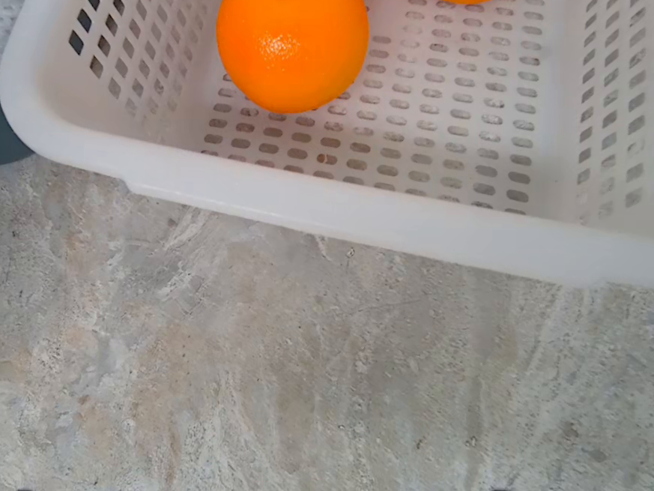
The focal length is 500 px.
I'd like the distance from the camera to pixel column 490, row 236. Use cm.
About 15.7 cm.
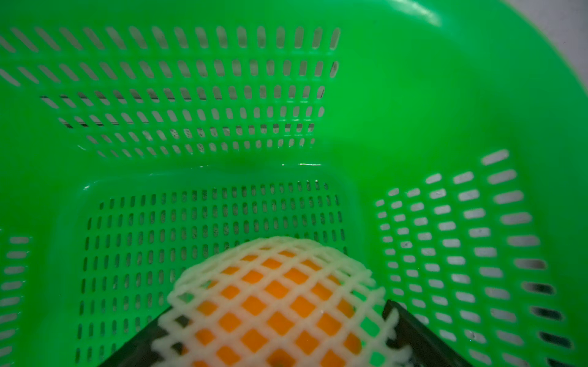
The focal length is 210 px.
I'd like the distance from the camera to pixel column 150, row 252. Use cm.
About 13.0 cm.
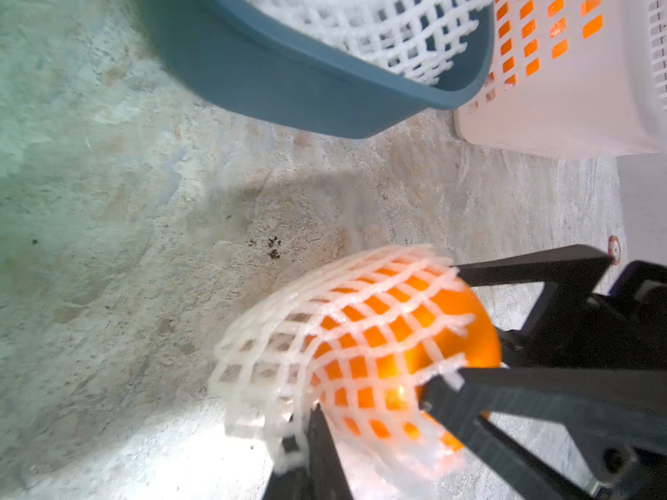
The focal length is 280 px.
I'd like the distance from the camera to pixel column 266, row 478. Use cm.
About 12.9 cm.
